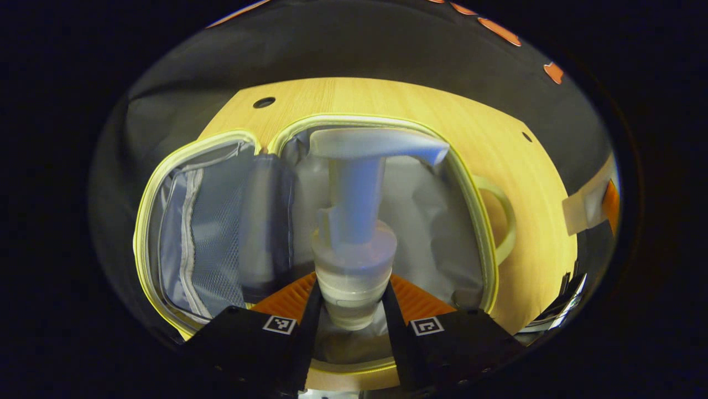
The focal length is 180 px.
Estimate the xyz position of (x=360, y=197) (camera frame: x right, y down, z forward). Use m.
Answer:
(0.003, -0.002, 0.074)

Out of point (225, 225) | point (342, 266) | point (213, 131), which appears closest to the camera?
point (342, 266)

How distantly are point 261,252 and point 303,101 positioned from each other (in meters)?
0.37

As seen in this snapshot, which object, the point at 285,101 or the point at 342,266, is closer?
the point at 342,266

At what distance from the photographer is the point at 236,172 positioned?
188 millimetres

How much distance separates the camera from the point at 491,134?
348 mm

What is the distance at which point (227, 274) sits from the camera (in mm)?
136

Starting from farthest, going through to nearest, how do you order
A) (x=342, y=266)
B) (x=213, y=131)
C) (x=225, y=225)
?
(x=213, y=131), (x=225, y=225), (x=342, y=266)

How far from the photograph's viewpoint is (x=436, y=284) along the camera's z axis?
16.1 centimetres

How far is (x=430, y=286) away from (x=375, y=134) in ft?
0.61

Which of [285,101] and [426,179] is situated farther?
[285,101]

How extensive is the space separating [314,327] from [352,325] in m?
0.07

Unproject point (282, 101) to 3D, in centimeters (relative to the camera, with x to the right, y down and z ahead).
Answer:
(-17.1, -27.1, 33.0)

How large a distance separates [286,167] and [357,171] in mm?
155

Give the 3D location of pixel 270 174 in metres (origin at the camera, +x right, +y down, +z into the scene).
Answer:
(-0.082, -0.030, 0.158)

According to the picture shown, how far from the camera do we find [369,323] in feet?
0.42

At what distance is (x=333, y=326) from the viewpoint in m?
0.13

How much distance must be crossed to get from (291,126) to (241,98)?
36.3 cm

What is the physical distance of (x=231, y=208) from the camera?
0.549 ft

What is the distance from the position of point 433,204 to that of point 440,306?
146 mm

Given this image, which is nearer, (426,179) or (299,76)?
(426,179)

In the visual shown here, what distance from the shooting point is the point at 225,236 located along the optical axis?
0.15m

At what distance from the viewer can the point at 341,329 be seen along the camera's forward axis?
0.426 ft
